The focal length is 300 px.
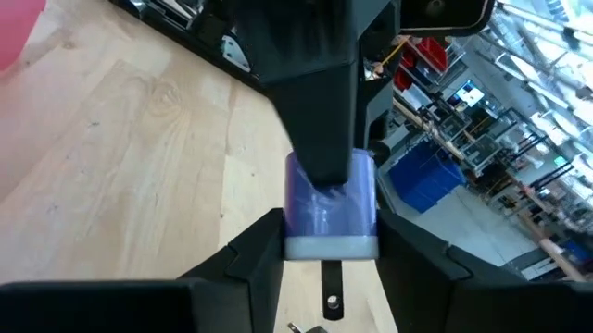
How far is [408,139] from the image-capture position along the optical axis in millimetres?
2875

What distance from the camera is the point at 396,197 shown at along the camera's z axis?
9.995ft

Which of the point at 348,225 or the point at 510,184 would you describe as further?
the point at 510,184

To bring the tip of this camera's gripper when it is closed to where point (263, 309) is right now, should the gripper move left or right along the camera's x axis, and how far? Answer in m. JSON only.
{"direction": "left", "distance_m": 0.019}

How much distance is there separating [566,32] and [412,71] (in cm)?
196.4

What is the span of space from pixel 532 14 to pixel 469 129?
1.870 m

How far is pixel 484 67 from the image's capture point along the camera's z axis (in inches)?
188.00

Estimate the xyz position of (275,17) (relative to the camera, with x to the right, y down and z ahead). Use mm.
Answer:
(-7, -47, 92)

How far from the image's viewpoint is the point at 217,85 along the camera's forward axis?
447mm

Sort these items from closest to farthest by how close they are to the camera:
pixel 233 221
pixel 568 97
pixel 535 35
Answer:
1. pixel 233 221
2. pixel 535 35
3. pixel 568 97

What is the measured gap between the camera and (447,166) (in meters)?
2.883

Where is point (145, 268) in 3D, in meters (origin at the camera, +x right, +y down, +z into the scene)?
(-0.104, 0.069, 0.203)

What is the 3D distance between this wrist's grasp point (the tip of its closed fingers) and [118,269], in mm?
158

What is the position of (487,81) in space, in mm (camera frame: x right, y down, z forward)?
(3097, -1415, 4843)

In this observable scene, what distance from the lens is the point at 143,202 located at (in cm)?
23.6

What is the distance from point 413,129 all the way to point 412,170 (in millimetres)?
446

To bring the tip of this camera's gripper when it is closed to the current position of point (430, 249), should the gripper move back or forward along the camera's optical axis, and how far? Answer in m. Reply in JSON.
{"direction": "back", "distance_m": 0.038}

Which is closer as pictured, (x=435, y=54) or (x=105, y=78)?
(x=105, y=78)

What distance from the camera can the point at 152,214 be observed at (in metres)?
0.234

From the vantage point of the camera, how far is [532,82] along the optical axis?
4.626 m

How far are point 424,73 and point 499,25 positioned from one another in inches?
57.56

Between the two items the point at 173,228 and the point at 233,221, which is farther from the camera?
the point at 233,221

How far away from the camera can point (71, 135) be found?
0.235 metres

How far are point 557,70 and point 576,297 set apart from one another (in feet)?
18.983

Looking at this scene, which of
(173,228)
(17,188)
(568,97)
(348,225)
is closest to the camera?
(348,225)

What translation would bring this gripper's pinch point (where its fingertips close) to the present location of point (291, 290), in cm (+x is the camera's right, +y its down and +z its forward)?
(-1.6, 9.2, 16.1)

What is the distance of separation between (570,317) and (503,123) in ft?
19.796
